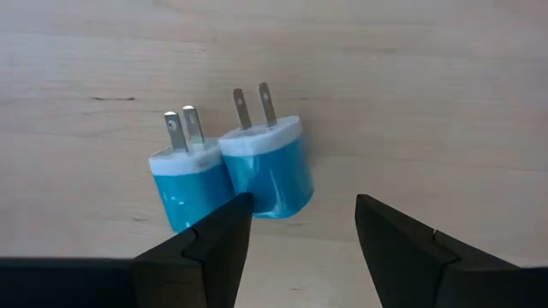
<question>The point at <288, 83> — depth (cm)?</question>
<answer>The point at <288, 83> sits about 12.1 cm away.</answer>
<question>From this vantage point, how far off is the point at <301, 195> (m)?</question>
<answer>0.113 m or so.</answer>
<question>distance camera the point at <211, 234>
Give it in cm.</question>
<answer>About 7.0 cm from the camera.</answer>
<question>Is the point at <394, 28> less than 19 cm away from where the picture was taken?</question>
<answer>Yes</answer>
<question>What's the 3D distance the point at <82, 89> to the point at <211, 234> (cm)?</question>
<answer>Straight line: 10.7 cm.</answer>
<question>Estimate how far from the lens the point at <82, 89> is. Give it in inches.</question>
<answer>5.0 in.</answer>
